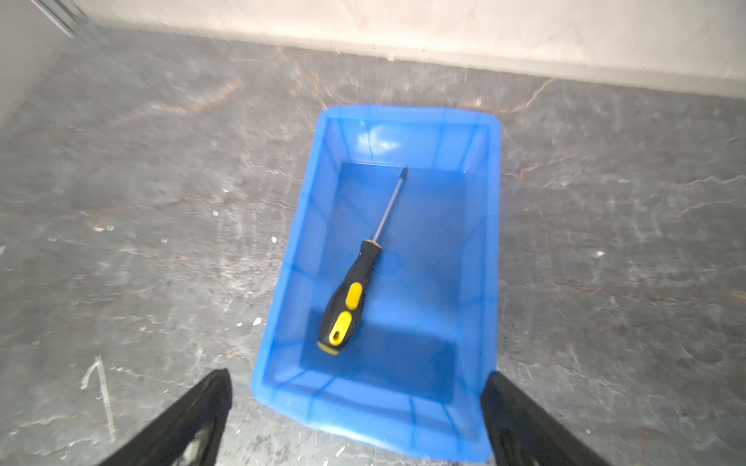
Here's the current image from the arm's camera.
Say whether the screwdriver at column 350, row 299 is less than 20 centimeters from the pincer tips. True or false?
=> true
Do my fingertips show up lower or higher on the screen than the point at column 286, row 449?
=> higher
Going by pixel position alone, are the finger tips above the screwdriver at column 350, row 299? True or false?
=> false
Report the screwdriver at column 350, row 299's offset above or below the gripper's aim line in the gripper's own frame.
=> down: 4.2 centimeters
